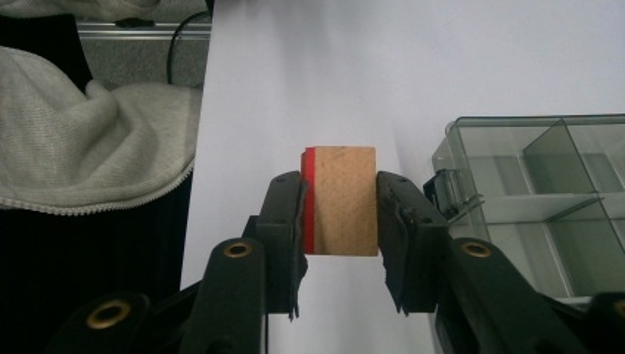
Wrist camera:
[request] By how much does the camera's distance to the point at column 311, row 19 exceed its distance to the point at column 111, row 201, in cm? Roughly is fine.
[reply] 7
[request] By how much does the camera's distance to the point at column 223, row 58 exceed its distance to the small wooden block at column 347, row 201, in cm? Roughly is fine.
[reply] 16
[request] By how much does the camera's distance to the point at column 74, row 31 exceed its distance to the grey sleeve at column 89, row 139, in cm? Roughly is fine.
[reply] 16
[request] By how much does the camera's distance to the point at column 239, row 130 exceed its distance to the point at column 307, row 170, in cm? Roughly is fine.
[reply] 13
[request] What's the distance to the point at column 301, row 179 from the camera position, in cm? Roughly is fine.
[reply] 9
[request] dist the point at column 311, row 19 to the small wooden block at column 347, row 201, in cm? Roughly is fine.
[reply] 23
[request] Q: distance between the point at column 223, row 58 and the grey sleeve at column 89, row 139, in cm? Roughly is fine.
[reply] 11
